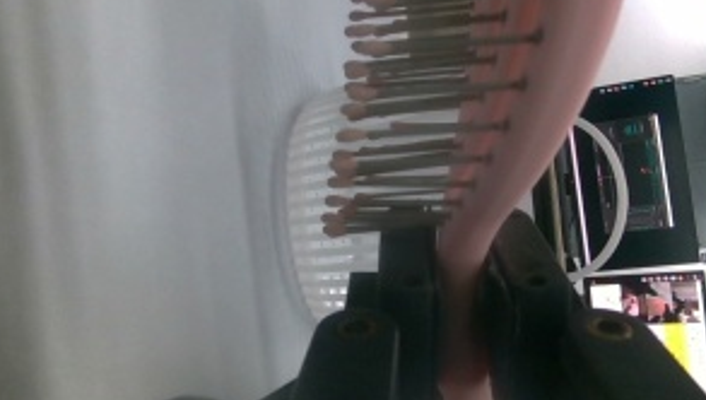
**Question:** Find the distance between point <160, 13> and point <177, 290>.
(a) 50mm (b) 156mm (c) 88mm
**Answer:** (c) 88mm

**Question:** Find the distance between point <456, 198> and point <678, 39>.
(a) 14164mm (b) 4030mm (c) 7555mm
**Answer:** (b) 4030mm

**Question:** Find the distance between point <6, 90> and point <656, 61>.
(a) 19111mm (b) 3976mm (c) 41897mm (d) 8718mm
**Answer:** (b) 3976mm

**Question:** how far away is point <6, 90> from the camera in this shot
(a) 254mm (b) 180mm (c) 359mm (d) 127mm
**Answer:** (d) 127mm

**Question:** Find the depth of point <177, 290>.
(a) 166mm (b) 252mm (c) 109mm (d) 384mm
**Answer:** (a) 166mm

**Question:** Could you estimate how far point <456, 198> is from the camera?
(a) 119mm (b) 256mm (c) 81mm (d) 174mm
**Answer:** (c) 81mm

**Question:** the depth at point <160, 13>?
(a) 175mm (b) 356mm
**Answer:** (a) 175mm

